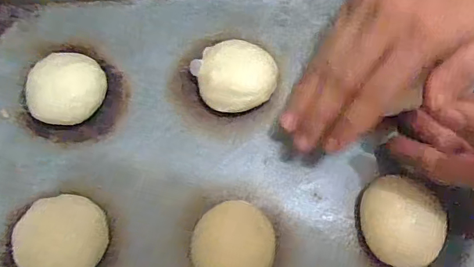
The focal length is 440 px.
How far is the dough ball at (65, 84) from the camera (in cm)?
32.7
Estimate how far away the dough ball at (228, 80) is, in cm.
33.5
